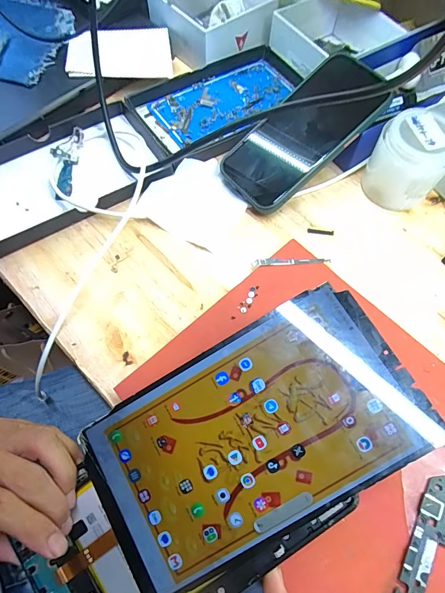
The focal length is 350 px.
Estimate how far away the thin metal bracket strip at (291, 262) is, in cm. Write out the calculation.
Opposite edges: (252, 264), (329, 259)
Actual span ≈ 6.5 cm
Apparent span = √((329 − 252)² + (264 − 259)²) = 77 px
Distance = focal length × actual span ÷ apparent span = 350 × 6.5 ÷ 77 = 29.5 cm
